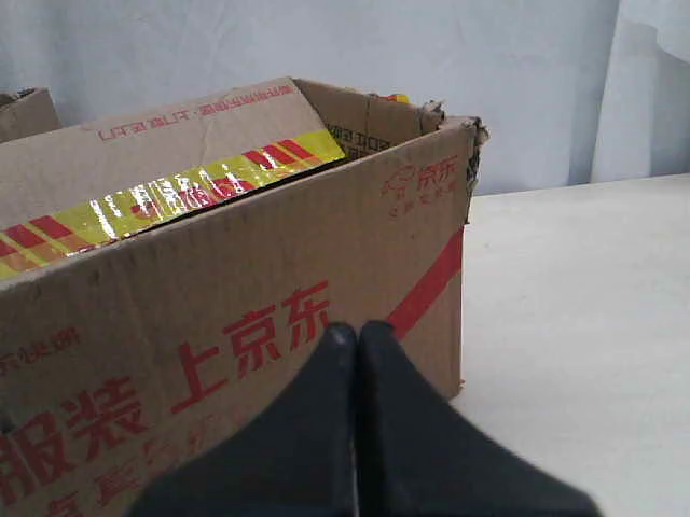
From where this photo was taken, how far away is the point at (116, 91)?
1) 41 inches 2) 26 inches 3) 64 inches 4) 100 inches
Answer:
2)
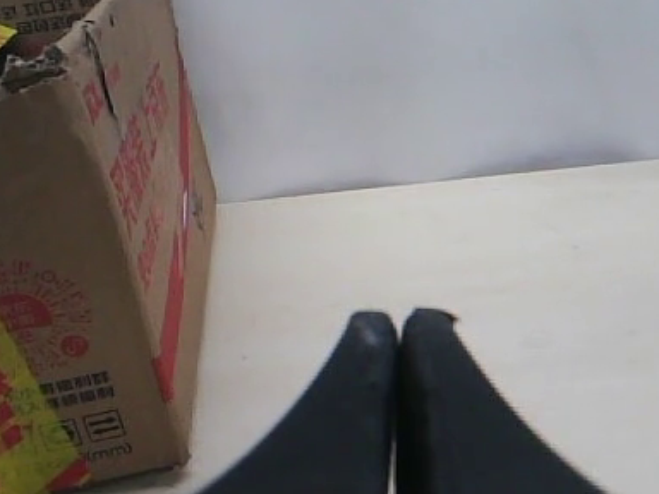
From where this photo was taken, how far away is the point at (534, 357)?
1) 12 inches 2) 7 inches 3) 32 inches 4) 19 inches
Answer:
4)
